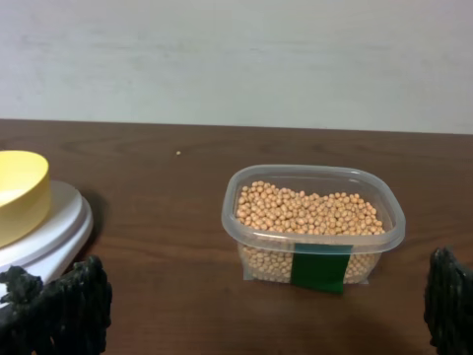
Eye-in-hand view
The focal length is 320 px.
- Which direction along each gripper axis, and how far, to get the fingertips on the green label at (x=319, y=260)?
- 0.048 m to the right, then 0.103 m down, then 0.141 m forward.
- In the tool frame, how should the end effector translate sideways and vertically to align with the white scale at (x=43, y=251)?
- 0.198 m to the left, then 0.111 m down.
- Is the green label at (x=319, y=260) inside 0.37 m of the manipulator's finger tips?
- Yes.
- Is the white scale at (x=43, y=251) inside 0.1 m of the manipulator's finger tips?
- No.
